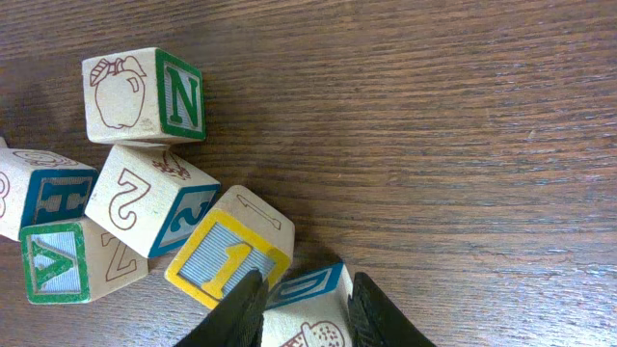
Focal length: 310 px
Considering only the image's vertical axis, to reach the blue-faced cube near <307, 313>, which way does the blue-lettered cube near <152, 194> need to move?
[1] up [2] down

2

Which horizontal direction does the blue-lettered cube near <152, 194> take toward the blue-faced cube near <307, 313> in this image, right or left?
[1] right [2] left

1

